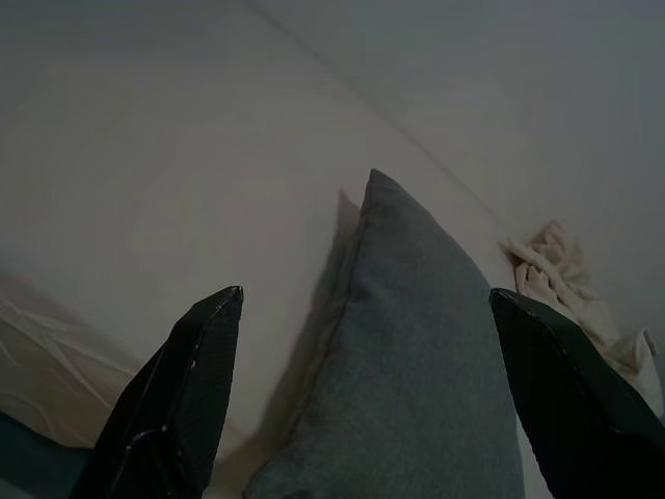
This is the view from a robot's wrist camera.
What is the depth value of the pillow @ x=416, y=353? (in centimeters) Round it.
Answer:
34 cm
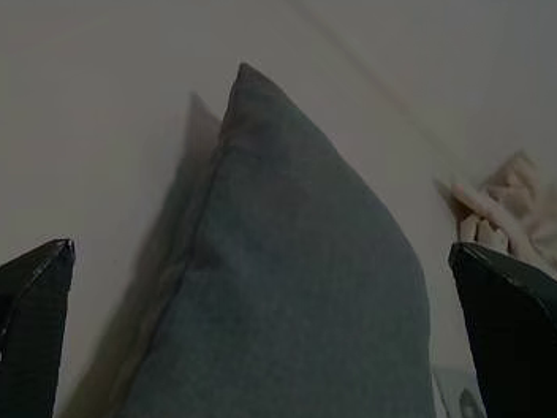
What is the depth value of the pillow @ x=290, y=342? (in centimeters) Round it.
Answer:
35 cm
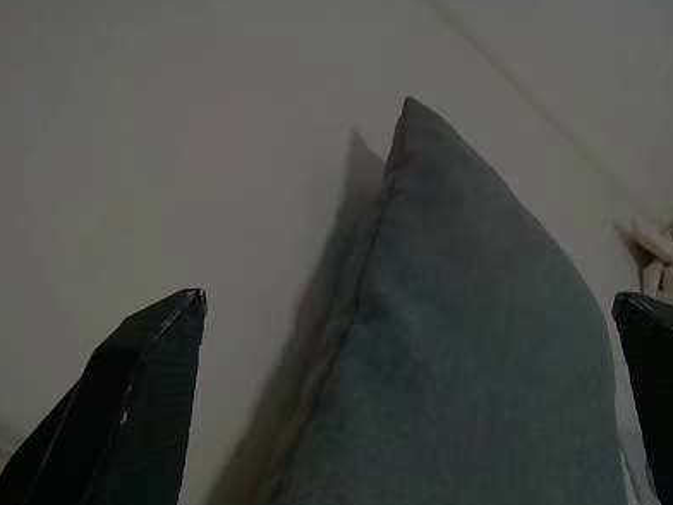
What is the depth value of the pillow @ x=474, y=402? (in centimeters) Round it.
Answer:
35 cm
